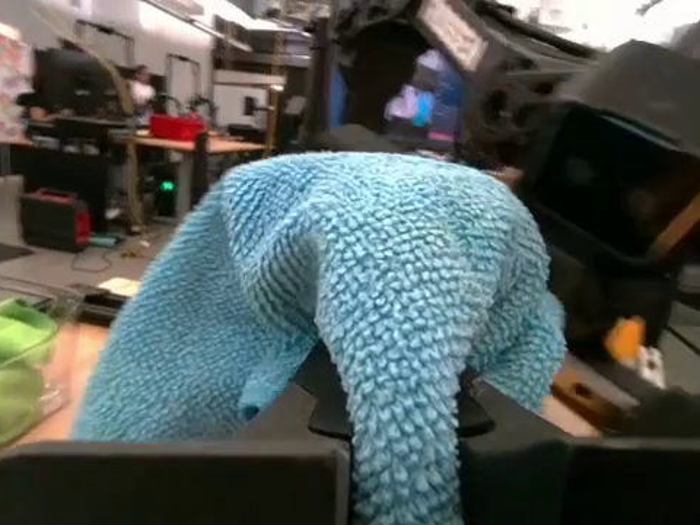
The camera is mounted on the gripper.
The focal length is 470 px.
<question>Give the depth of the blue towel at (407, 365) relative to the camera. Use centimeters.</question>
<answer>6.6cm</answer>
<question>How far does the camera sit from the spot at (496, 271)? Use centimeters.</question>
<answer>8.6cm</answer>
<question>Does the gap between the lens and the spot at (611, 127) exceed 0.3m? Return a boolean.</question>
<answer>false</answer>
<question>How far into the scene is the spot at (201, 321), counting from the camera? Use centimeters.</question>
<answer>10.7cm</answer>
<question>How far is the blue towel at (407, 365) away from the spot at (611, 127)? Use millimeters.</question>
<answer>96mm</answer>
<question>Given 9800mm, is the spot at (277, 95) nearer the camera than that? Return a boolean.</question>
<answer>true</answer>
